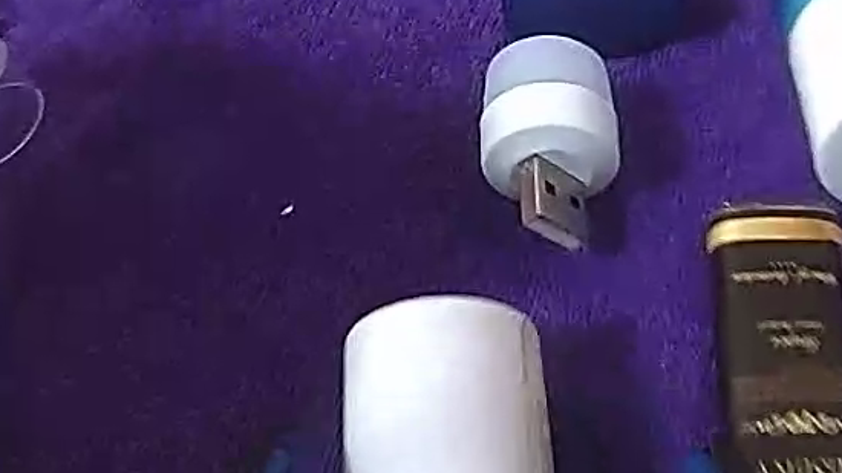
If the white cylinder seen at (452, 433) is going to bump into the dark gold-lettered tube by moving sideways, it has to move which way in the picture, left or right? right
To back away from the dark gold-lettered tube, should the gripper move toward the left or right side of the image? left
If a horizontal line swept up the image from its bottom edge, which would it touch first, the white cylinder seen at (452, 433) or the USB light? the white cylinder
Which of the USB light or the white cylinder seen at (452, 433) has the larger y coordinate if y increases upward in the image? the USB light
